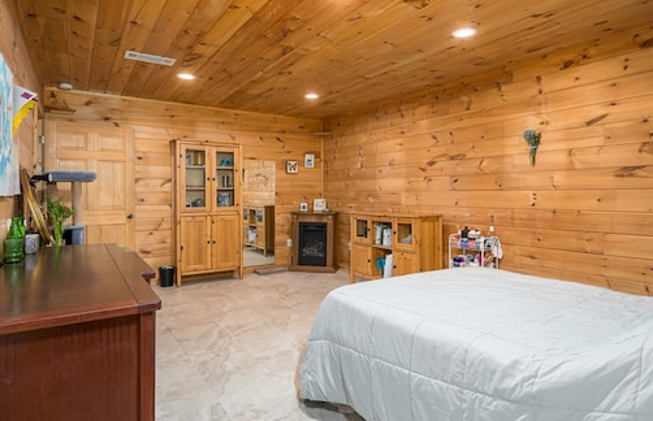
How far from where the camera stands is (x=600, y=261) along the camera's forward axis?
10.1 ft

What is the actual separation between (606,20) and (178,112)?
4939mm

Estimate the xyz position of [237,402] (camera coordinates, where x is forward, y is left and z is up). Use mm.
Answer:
(2443, 507, -1109)

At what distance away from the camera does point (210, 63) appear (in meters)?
3.82

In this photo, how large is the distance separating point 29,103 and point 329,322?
7.21ft

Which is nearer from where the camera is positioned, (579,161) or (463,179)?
(579,161)

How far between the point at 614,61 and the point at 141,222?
5.40 metres

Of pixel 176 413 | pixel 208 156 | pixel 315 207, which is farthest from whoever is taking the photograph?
pixel 315 207

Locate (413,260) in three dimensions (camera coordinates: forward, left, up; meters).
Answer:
(4.49, -0.97, -0.55)

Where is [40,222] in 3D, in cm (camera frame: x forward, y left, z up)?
(275, 179, -8)

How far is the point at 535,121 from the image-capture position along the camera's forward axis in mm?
3530

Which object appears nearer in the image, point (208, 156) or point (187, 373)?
point (187, 373)

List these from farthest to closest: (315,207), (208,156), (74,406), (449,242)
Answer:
1. (315,207)
2. (208,156)
3. (449,242)
4. (74,406)

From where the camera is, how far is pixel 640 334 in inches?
47.8

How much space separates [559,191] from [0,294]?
3644 mm

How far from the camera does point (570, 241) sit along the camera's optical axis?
10.8ft

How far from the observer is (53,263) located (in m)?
2.19

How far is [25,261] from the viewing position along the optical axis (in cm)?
222

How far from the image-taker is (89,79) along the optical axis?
459 cm

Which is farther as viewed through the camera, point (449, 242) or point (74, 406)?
point (449, 242)

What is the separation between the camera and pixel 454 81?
4.21 meters

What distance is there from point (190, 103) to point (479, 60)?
3.82m

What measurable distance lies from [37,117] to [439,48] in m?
3.76
